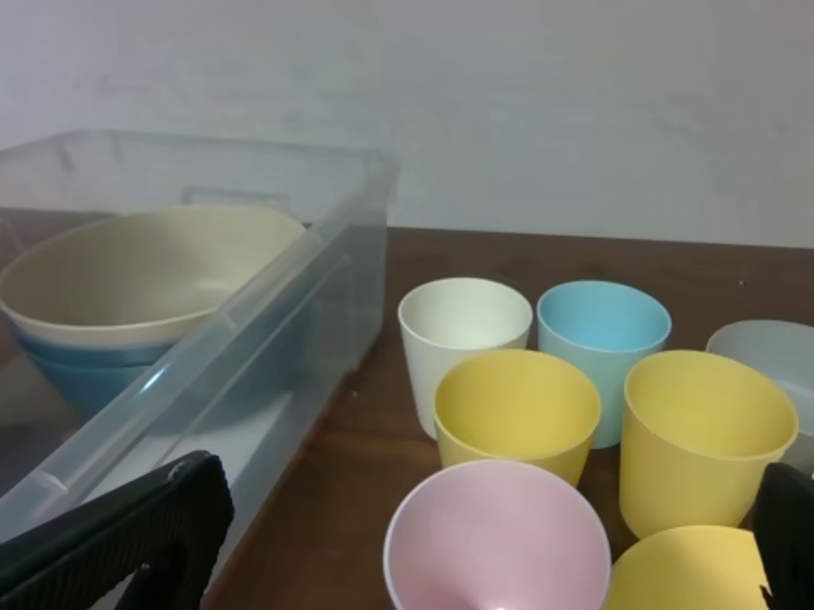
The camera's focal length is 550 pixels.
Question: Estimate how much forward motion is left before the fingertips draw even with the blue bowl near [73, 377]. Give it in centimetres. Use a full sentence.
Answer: The fingertips would come level with the blue bowl near [73, 377] after a forward move of 15.9 cm.

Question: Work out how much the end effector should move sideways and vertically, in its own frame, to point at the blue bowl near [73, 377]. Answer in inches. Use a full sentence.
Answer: In the gripper frame, pointing the fingers straight at the blue bowl near [73, 377] calls for a shift of 8.1 in to the left and 3.0 in down.

